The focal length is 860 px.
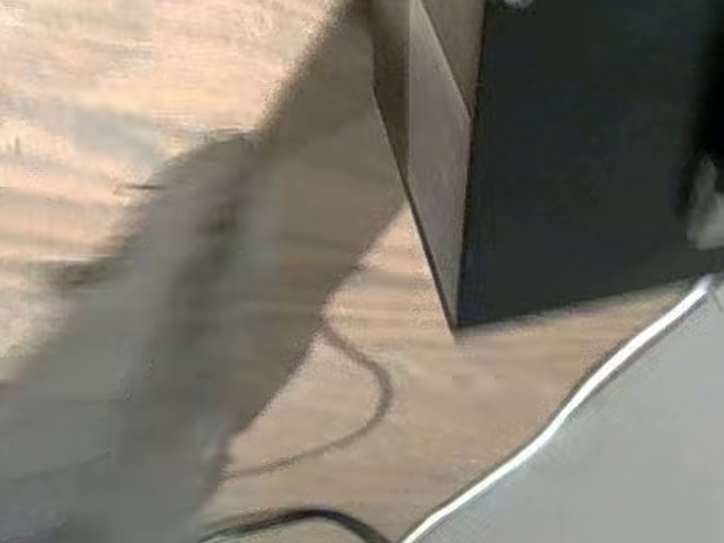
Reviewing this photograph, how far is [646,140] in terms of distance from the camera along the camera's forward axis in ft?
0.750

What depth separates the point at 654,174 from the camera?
240 mm

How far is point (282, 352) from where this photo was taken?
529mm

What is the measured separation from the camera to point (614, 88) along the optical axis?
0.212 m

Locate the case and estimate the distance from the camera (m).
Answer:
(655, 7), 0.192 m

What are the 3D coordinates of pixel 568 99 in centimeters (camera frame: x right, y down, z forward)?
(5.3, -4.4, 21.2)

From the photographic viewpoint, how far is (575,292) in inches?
11.21

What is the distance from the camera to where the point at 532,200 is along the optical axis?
24.3 cm

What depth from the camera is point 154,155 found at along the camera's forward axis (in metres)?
0.395

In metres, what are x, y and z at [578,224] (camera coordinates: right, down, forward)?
(0.066, -0.014, 0.255)

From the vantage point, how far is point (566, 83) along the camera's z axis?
0.683 feet
